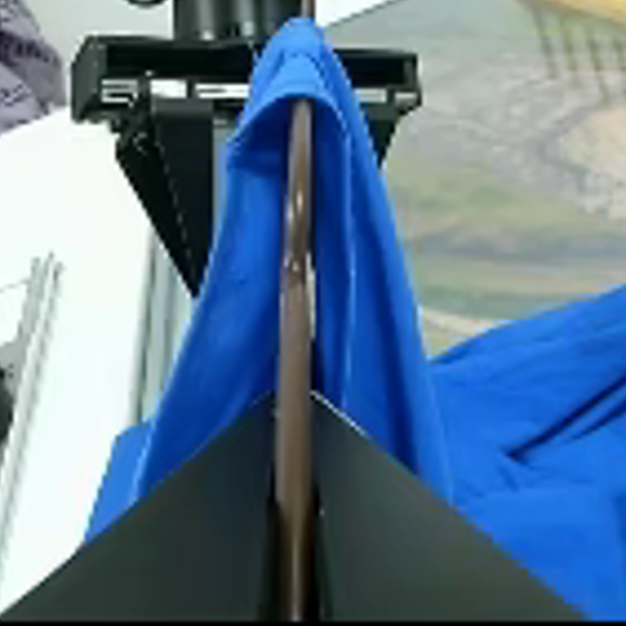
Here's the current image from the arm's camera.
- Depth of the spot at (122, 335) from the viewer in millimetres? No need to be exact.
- Roughly 797 millimetres from the viewpoint.
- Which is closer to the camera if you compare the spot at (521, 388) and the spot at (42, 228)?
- I'd say the spot at (521, 388).
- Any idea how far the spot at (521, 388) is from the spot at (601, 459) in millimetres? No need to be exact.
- 64 millimetres
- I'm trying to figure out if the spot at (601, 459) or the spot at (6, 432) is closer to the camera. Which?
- The spot at (601, 459) is nearer.
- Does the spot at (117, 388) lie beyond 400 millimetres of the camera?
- Yes.
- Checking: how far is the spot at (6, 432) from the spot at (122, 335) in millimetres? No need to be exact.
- Just about 116 millimetres.
